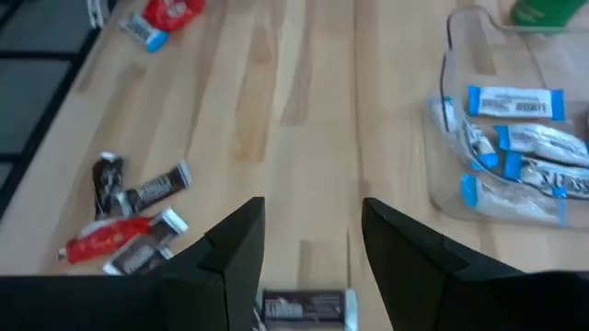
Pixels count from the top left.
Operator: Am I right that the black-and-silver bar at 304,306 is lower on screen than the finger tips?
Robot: Yes.
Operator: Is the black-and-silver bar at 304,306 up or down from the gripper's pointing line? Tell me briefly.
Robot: Move down.
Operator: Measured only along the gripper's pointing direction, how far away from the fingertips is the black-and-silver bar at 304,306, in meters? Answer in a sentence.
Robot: Along where the gripper points, the separation between its tips and the black-and-silver bar at 304,306 is 0.093 m.
